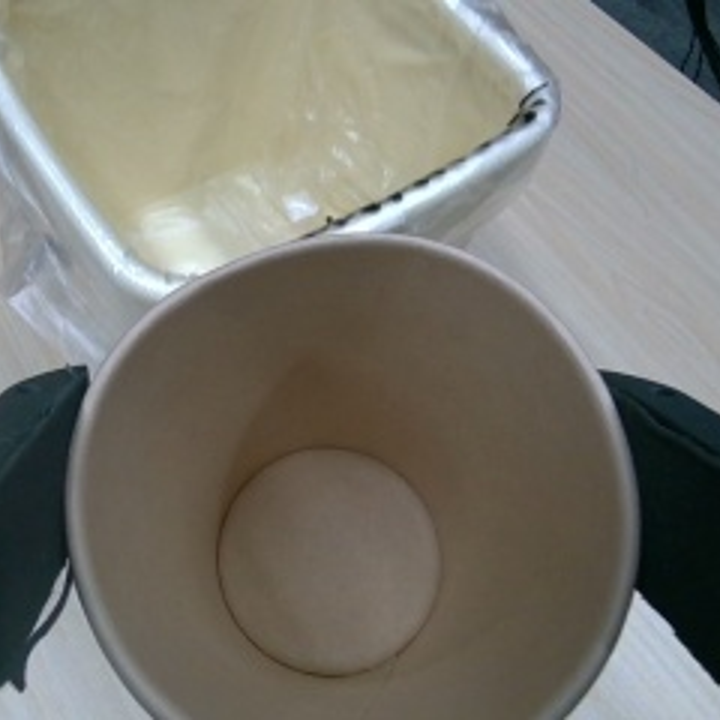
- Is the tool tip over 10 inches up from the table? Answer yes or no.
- No
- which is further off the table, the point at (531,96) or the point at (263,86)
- The one that's higher is the point at (531,96).
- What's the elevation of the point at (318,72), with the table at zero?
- Relative to the table, the height of the point at (318,72) is 3.2 inches.
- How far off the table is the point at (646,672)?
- Relative to the table, the height of the point at (646,672) is 0.0 inches.
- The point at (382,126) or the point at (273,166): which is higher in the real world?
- Of the point at (382,126) and the point at (273,166), the point at (382,126) is higher.
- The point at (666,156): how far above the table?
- The point at (666,156) is 0.0 inches above the table.
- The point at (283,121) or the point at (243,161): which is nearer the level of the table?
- The one that's lower is the point at (243,161).
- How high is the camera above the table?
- The lens's height over the table is 11.4 inches.
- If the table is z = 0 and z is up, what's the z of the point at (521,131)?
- Relative to the table, the height of the point at (521,131) is 5.8 inches.
